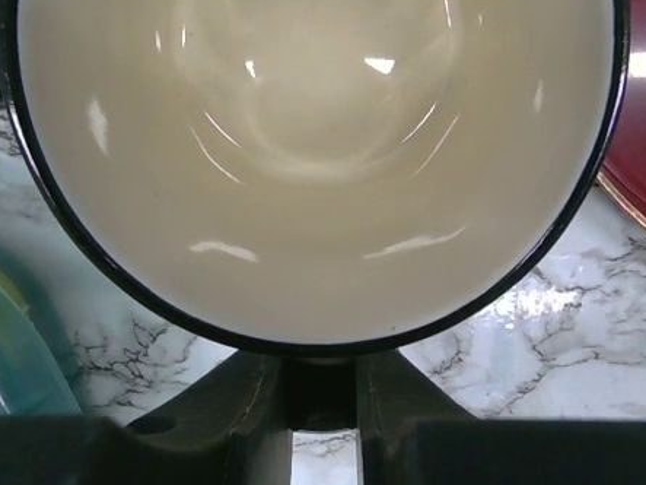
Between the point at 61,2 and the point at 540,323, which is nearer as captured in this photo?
the point at 61,2

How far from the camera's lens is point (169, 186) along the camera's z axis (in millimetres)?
112

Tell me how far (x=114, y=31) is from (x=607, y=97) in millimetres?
87

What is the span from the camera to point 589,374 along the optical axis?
0.740 feet

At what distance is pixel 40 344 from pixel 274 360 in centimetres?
9.1

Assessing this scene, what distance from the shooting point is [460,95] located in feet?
0.406

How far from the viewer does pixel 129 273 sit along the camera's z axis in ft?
0.301

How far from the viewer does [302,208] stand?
125 mm

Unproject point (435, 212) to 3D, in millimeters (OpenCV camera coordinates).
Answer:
(23, -6, 115)

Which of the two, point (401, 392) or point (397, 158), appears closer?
point (401, 392)

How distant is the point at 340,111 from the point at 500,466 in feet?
0.373

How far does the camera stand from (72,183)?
0.306 ft

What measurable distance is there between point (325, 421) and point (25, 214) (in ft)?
0.534

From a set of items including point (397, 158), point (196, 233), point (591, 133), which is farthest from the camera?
point (397, 158)

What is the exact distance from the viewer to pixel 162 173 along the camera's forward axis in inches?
4.42

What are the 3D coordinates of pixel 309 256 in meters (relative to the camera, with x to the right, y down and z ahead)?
(-0.002, 0.003, 0.114)

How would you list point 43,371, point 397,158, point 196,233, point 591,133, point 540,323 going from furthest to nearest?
point 540,323 → point 43,371 → point 397,158 → point 196,233 → point 591,133

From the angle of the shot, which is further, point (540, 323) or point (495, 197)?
point (540, 323)

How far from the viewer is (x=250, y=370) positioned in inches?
3.96

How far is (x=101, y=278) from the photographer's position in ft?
0.751

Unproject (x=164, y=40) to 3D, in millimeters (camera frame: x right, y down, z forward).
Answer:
(-33, -42, 119)

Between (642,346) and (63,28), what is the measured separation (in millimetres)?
226

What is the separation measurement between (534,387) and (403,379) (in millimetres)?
157
